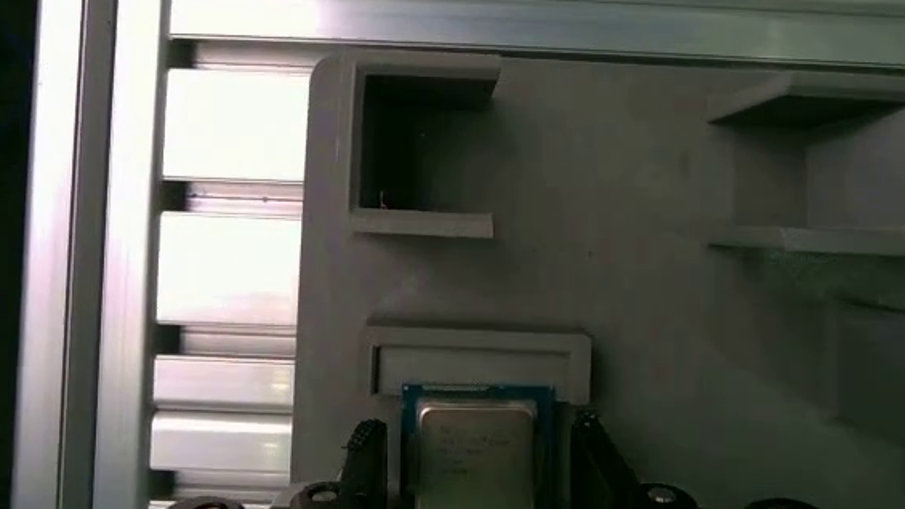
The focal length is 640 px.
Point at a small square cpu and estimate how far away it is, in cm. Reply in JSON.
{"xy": [478, 444], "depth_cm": 15.4}
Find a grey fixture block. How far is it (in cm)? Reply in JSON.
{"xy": [409, 95], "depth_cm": 15.4}
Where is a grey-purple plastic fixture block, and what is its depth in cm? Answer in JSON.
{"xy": [833, 162], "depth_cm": 15.7}
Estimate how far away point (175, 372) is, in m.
0.175
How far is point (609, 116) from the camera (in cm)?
17.1
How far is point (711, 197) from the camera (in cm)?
17.0
